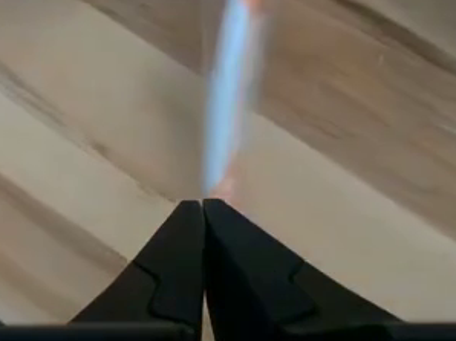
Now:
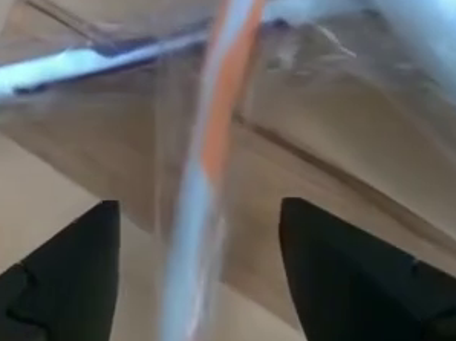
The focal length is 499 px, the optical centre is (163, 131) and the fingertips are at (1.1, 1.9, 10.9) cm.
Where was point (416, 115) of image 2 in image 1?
out of view
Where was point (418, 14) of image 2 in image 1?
out of view
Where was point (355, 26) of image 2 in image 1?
out of view
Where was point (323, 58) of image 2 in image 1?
out of view
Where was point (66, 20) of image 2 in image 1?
out of view
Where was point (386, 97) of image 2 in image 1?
out of view
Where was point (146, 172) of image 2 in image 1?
[195, 15]
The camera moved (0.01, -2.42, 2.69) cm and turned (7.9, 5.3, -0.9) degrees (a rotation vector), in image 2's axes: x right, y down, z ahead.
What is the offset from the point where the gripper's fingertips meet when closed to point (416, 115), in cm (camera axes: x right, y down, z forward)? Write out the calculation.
Same point in image 1: out of view, so can't triangulate
Depth by eye: about 10.2 cm
Right of the camera = (x - centre x) * depth / focal length = (416 - 163) * 10.2 / 499 = 5.2 cm
Down from the camera = (y - centre y) * depth / focal length = (115 - 131) * 10.2 / 499 = -0.3 cm
Offset = (right, down, depth) - fingertips = (5.2, -0.3, 10.2) - (1.1, 1.9, 10.9) = (4.1, -2.2, -0.7) cm
If I closed now, would that point be between the fingertips? no
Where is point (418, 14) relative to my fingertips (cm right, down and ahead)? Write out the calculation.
Same point in image 1: out of view, so can't triangulate
Depth by eye: about 9.0 cm
Right of the camera = (x - centre x) * depth / focal length = (418 - 163) * 9.0 / 499 = 4.6 cm
Down from the camera = (y - centre y) * depth / focal length = (14 - 131) * 9.0 / 499 = -2.1 cm
Offset = (right, down, depth) - fingertips = (4.6, -2.1, 9.0) - (1.1, 1.9, 10.9) = (3.5, -4.0, -1.9) cm
If I closed now, would that point be between the fingertips? no
